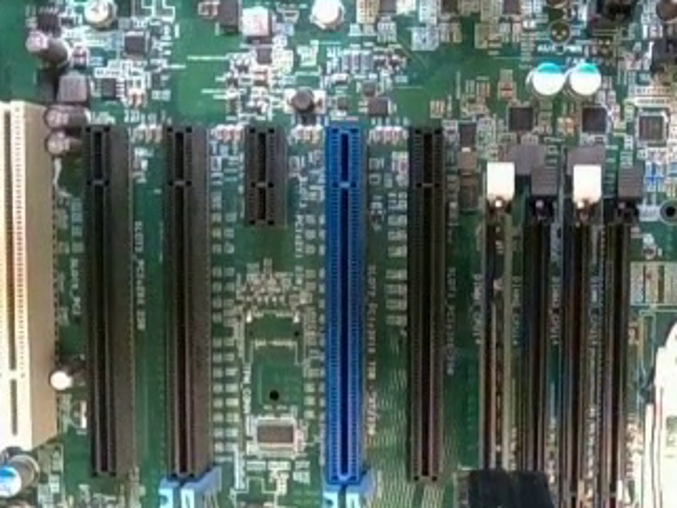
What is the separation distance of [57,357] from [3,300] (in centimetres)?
2.3

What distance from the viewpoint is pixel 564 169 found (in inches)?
8.19

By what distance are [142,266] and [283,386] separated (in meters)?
0.05

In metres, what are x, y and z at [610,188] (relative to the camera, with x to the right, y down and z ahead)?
(0.069, -0.017, 0.205)

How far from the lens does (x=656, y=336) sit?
20.8 centimetres

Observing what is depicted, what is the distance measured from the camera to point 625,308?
0.675ft

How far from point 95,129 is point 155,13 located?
0.112 ft

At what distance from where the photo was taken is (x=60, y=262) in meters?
0.23

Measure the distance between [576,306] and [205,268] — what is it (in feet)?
0.32

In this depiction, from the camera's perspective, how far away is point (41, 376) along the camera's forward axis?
8.67 inches

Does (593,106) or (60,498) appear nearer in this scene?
(593,106)

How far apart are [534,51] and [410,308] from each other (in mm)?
73

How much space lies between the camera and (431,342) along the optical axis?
0.692 feet

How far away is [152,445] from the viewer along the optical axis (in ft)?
0.74

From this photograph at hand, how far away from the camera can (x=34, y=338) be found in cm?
21.7

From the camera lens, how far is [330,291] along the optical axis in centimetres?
21.1

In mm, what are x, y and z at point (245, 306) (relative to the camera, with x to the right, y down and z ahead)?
(-24, 14, 222)

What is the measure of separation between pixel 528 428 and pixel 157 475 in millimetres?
99

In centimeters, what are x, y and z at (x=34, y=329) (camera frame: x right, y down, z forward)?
(-7.5, 1.9, 21.7)
